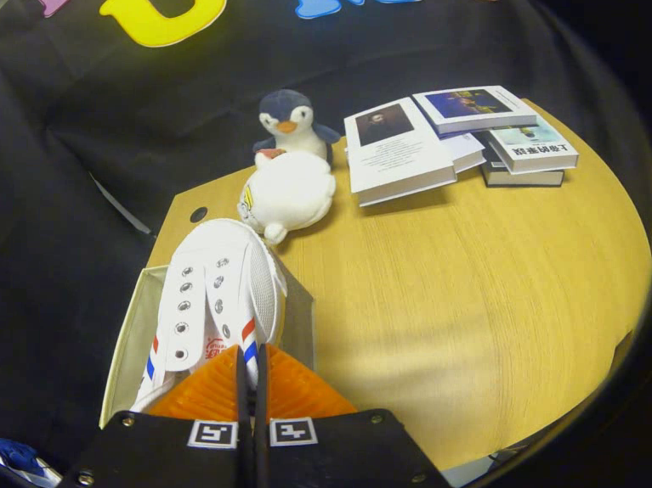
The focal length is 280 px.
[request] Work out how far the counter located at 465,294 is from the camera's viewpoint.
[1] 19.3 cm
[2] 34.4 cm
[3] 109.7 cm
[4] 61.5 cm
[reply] 2
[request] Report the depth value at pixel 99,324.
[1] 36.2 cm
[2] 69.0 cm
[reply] 2
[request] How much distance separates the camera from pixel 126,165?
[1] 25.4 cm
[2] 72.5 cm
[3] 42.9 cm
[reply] 2
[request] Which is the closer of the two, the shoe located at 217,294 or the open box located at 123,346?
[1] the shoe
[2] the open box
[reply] 1
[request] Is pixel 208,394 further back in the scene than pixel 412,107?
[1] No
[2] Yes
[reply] 1
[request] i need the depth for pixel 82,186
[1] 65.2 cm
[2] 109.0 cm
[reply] 1
